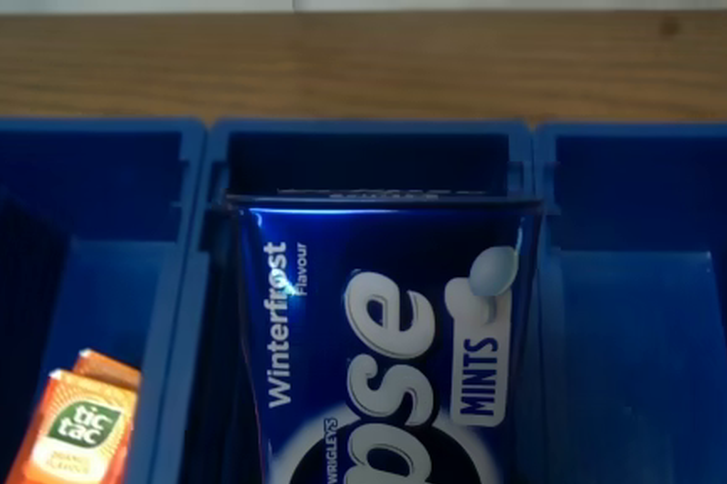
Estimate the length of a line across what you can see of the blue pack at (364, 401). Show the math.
Actual size: about 3.3 cm
Opposite edges: (256, 401), (507, 401)
Size in pixels = 507 - 256 = 251 px
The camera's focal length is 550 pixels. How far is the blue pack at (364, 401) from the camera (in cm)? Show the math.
Distance = focal length * actual size / size in pixels = 550 * 3.3 / 251 = 7.2 cm
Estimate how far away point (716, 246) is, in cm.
22.7
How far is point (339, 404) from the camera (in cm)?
7.1
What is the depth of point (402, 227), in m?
0.07
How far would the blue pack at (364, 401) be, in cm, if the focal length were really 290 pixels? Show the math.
Distance = focal length * actual size / size in pixels = 290 * 3.3 / 251 = 3.8 cm
